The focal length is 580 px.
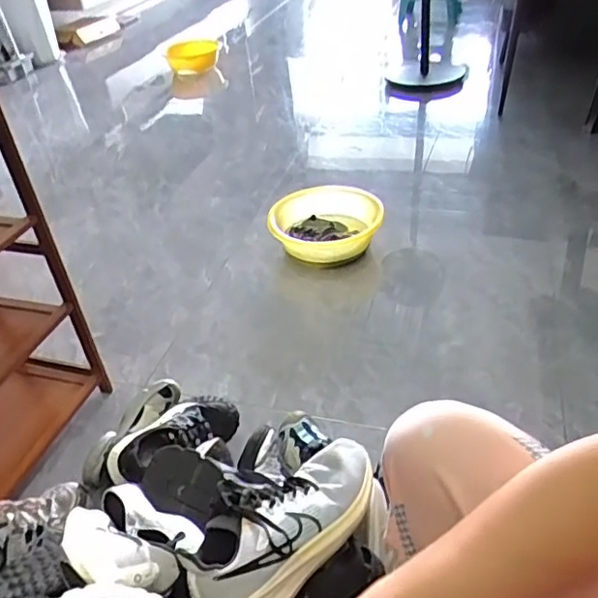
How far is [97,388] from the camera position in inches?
45.27

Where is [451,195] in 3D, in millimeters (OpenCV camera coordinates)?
(412, -278, 1571)

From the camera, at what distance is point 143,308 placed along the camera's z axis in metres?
1.337

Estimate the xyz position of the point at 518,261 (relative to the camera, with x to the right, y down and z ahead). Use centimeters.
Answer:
(53.6, -9.1, 142.2)

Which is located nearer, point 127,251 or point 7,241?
point 7,241

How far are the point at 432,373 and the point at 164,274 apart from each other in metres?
0.709

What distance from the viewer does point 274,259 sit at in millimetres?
1466

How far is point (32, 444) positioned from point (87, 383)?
15.0cm

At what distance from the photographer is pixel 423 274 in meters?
1.337

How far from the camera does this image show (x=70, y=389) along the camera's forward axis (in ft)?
3.673

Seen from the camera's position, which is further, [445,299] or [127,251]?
[127,251]

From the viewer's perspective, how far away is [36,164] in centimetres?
229.5

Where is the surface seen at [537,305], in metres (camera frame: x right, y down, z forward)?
(0.504, 0.013, 1.228)

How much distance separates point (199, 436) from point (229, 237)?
71.1 cm

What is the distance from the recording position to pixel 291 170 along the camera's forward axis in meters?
1.817

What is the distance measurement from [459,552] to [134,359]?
94.6 cm

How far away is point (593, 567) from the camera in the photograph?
37.3 cm

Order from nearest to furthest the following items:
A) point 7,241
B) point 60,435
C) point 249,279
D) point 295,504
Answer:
point 295,504 < point 7,241 < point 60,435 < point 249,279

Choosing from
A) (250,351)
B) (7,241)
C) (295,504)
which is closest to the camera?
(295,504)

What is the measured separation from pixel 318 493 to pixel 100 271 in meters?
0.955

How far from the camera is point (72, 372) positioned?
3.772 feet

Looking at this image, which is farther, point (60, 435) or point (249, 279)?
point (249, 279)

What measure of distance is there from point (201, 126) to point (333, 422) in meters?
1.690
